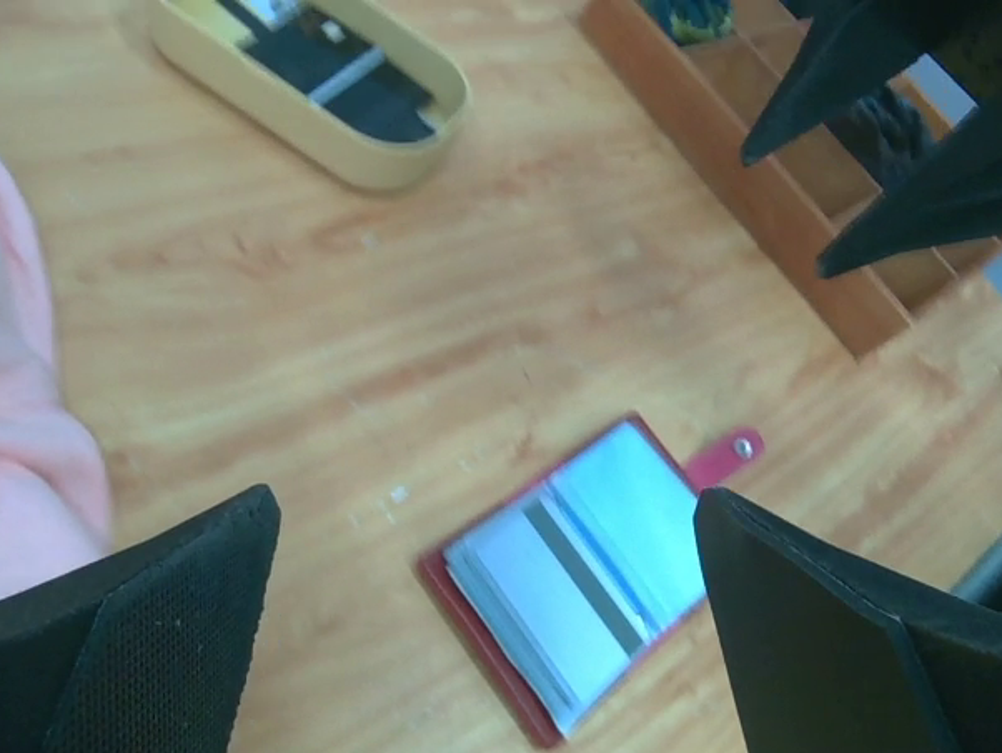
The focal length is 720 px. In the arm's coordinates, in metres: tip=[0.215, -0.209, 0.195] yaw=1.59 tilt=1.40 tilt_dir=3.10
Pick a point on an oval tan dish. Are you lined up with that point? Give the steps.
Oval tan dish: at (318, 65)
Spot straight below the gripper: (335, 658)
Gap right in the image ≈ -0.057 m
Gap up in the image ≈ 0.331 m
Image right, in the arm's axes = (cos(yaw), sin(yaw)) = (cos(1.59), sin(1.59)) = (-0.019, 1.000)
Image up, in the arm's axes = (-sin(yaw), cos(yaw)) = (-1.000, -0.019)
Move = gap right × image right + gap up × image up = -0.057 × (-0.019, 1.000) + 0.331 × (-1.000, -0.019) = (-0.330, -0.063) m
New position = tip + move = (0.215, -0.209) + (-0.330, -0.063) = (-0.115, -0.272) m
Length of the move = √((-0.330)² + (-0.063)²) = 0.336 m
Lined up (within 0.02 m)? 0.336 ≥ 0.02, so no
